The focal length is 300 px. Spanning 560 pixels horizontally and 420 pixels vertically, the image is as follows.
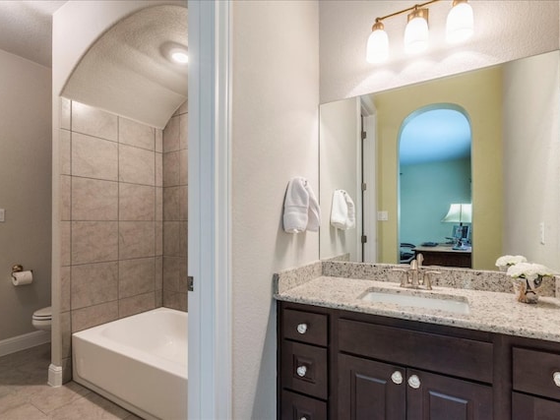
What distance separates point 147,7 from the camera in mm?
1793

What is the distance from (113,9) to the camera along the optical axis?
6.33 ft

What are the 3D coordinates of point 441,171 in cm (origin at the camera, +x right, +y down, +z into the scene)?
(85, -20, 155)

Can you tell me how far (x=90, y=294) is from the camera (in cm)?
235

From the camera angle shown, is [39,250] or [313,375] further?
[39,250]

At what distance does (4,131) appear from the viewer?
2714 mm

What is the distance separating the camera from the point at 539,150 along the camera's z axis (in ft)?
4.24

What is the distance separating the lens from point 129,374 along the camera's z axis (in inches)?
72.0

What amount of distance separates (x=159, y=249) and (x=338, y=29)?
2388 millimetres

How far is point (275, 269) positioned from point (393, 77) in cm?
121

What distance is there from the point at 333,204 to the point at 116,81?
195cm

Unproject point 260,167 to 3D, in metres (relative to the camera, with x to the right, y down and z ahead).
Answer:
(-0.08, -0.18, 1.31)

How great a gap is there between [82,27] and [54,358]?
7.62 feet

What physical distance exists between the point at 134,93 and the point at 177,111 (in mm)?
418

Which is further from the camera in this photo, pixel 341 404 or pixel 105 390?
pixel 105 390

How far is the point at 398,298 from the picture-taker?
144 centimetres

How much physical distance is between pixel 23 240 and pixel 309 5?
3109 millimetres

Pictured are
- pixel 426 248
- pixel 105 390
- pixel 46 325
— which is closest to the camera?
pixel 426 248

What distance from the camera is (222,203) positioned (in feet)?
3.63

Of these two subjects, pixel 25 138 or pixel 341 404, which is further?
pixel 25 138

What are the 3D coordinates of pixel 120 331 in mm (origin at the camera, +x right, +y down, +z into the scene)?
(-1275, 980, 2452)

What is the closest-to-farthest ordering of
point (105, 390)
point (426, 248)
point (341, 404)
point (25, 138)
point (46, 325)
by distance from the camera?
1. point (341, 404)
2. point (426, 248)
3. point (105, 390)
4. point (46, 325)
5. point (25, 138)

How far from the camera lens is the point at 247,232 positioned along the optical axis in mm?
1228
